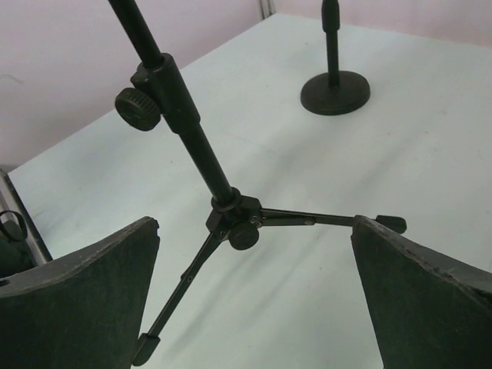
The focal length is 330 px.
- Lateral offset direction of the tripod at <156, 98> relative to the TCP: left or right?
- left
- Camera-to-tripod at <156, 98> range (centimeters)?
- 16.6 centimeters
